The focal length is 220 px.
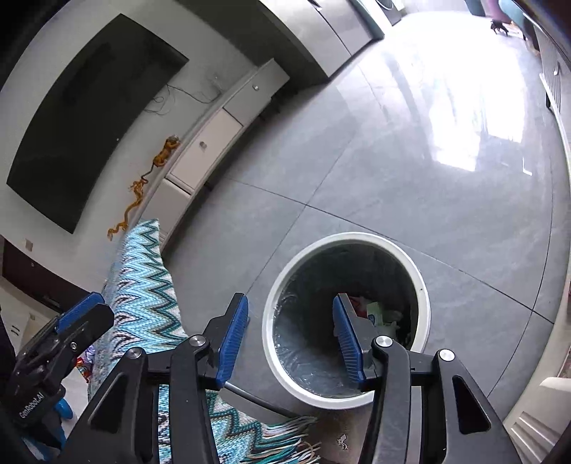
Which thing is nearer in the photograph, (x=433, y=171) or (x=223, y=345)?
(x=223, y=345)

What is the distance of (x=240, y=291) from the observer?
80.5 centimetres

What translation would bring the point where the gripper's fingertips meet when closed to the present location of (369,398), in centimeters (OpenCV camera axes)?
(8.7, 13.8, 6.0)

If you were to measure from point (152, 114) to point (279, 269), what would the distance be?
1475 mm

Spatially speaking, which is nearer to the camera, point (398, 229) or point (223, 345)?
point (223, 345)

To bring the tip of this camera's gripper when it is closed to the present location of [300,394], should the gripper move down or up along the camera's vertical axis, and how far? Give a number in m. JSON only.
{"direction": "down", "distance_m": 0.161}

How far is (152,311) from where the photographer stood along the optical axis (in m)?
0.279

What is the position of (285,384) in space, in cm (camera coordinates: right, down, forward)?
(-0.7, 19.5, 25.8)

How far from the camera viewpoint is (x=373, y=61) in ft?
3.484

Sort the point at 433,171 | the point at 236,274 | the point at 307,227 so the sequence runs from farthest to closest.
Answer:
the point at 236,274 → the point at 307,227 → the point at 433,171

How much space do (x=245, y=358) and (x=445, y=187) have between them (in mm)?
800

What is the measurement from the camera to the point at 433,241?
460mm

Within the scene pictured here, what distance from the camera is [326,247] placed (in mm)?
332

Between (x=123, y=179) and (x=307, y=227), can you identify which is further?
(x=123, y=179)

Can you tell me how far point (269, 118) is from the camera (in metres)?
1.496

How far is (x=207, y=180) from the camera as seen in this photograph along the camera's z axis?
4.824 ft

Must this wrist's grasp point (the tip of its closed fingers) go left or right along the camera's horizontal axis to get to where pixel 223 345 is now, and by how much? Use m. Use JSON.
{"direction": "left", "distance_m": 0.027}

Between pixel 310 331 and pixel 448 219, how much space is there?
43.3 cm

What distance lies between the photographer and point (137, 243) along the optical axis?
1.334 feet

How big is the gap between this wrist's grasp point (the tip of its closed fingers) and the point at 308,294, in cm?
25.6

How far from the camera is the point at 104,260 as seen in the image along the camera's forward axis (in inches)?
50.68

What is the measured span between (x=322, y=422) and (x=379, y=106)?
118.1cm

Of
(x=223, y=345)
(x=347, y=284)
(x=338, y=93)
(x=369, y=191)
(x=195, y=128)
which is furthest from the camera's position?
(x=195, y=128)

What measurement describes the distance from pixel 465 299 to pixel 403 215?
0.930 feet

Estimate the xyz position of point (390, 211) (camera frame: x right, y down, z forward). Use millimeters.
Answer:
(283, -89, 575)

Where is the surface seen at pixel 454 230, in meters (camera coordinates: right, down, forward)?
(0.403, -0.032, 0.434)

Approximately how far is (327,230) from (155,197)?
1.126 metres
